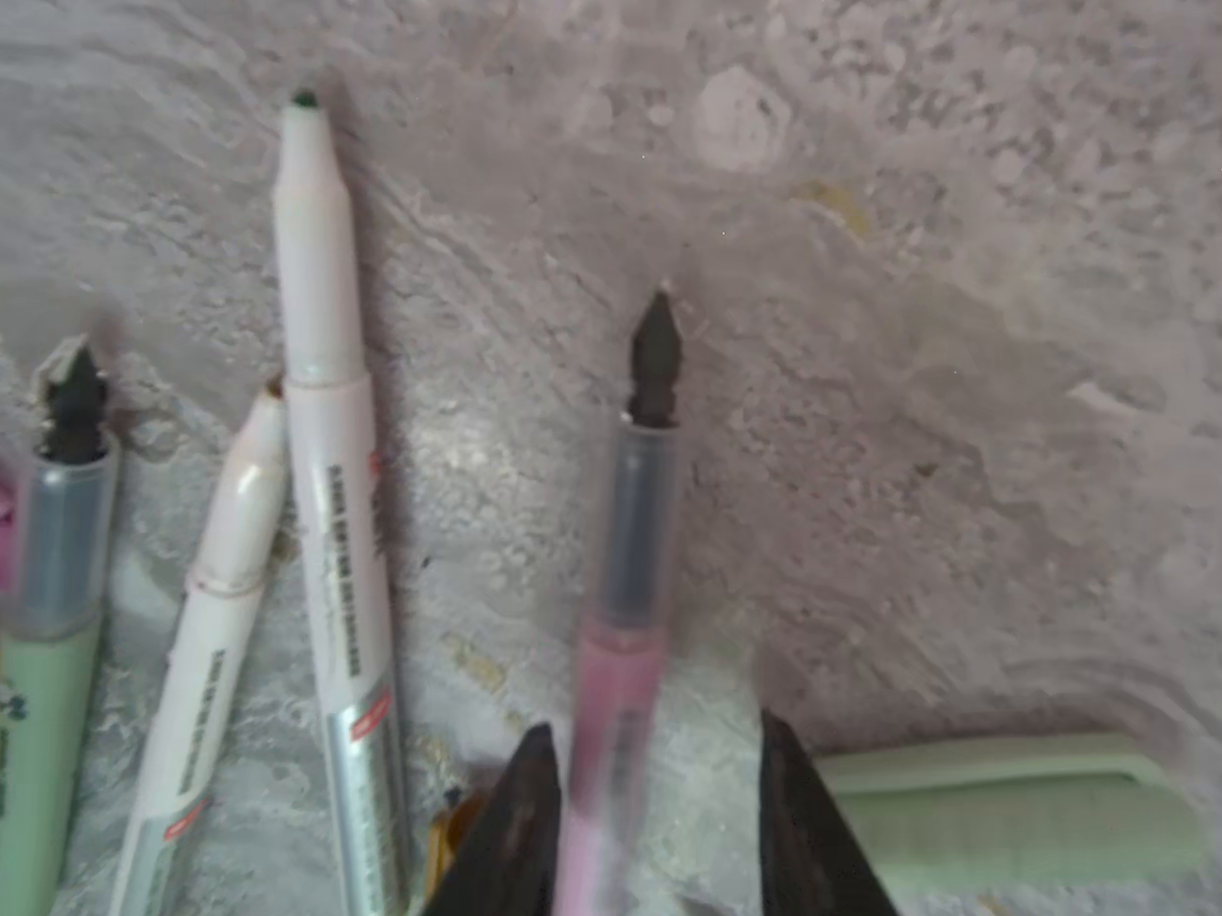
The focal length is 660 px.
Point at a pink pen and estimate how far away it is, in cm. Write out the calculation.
Location: (629, 586)
Edge pixels: (580, 635), (666, 647)
Apparent span = √((666 - 580)² + (647 - 635)²) = 87 px
Real span ≈ 1.2 cm
Distance from the camera = focal length × real span / apparent span = 660 × 1.2 / 87 = 9.1 cm
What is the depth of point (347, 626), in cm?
9.0
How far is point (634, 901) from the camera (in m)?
0.117
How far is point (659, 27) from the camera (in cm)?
7.1
